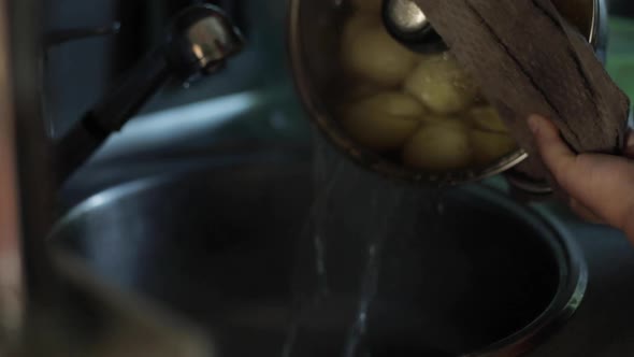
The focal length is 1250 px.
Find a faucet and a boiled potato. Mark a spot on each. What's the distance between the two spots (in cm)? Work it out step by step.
Faucet: pixel (161, 66), depth ≈ 107.7 cm
Boiled potato: pixel (383, 119), depth ≈ 108.7 cm
Difference in the image plane ≈ 19.7 cm
Depth difference = 108.7 − 107.7 = 1.0 cm
Total distance = √(difference in the image plane² + depth difference²) = √(19.7² + 1.0²) = 19.7 cm
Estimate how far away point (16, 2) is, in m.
0.591
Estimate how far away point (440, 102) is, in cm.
105.3
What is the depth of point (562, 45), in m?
0.938
